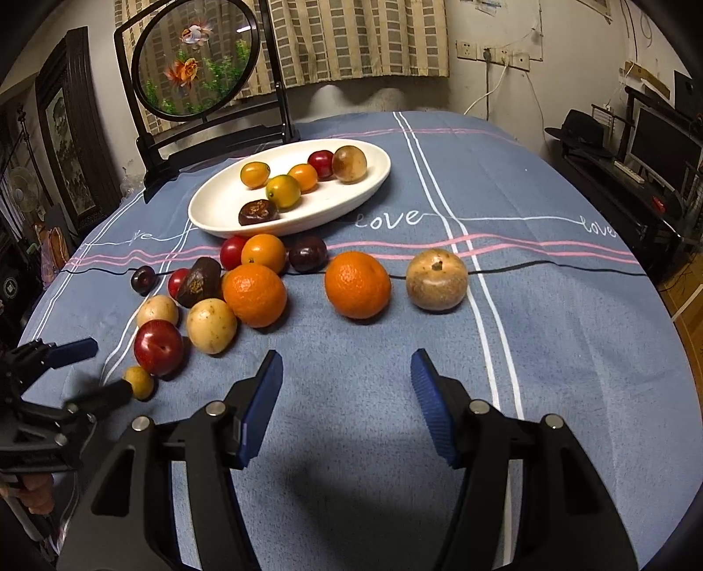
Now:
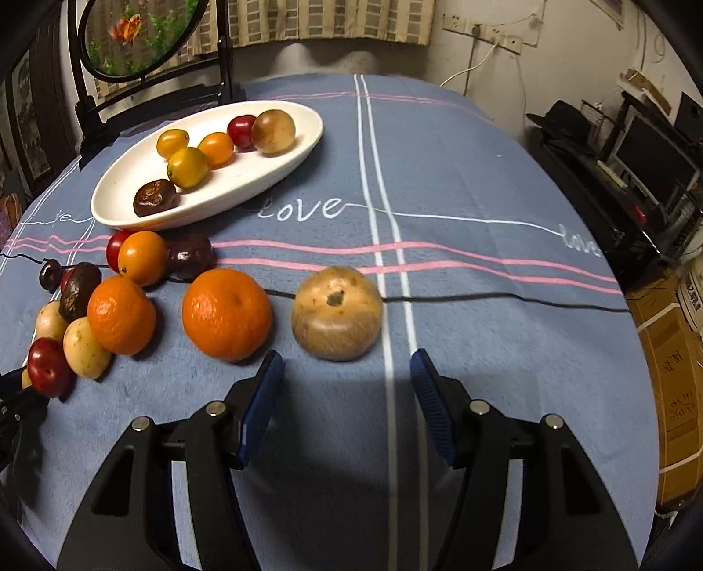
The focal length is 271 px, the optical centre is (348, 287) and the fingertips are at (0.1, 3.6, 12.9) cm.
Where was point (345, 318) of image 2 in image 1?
[448, 275]
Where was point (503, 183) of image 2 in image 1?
[533, 191]
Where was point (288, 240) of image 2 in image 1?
[386, 241]
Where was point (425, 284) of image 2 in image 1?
[489, 261]
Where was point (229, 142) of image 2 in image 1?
[313, 172]
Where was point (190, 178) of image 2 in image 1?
[289, 199]
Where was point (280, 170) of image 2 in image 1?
[368, 192]
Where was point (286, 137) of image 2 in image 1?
[362, 168]
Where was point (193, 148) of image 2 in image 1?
[288, 175]
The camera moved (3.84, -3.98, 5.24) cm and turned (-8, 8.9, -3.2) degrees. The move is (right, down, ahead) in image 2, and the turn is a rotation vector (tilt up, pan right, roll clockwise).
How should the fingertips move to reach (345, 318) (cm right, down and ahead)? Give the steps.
Match in image 1: (448, 275)
Lens distortion: small
With the camera's turn undone = (448, 275) rotated by (8, -8.9, 3.2) degrees = (405, 242)
Shift in y = 242 - 318 = -76 px
Pixels from centre = 242 - 287 = -45 px
Depth = (focal length * move down - pixels from centre * move ahead) / shift = (271 * (-3.98) - (-45) * 5.24) / (-76) = (-1078.58 - (-235.8)) / (-76) = -842.78 / (-76) = 11.1 cm
Right of the camera = (x - centre x) * depth / focal length = (345 - 348) * 11.1 / 271 = -0.1 cm
Down from the camera = (y - centre y) * depth / focal length = (318 - 287) * 11.1 / 271 = 1.3 cm
From the fingertips = (right, down, depth) - fingertips = (-0.1, 1.3, 11.1) - (0.1, 3.6, 12.9) = (-0.2, -2.3, -1.8) cm
Between the fingers? no
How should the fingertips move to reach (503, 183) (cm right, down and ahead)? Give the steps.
Match in image 1: (533, 191)
Lens distortion: too large to triangulate
Depth by eye ~ 20.8 cm
Right of the camera ~ 14.5 cm
Down from the camera ~ -9.6 cm
From the fingertips = (right, down, depth) - fingertips = (14.5, -9.6, 20.8) - (0.1, 3.6, 12.9) = (14.4, -13.2, 7.9) cm
Between the fingers? no
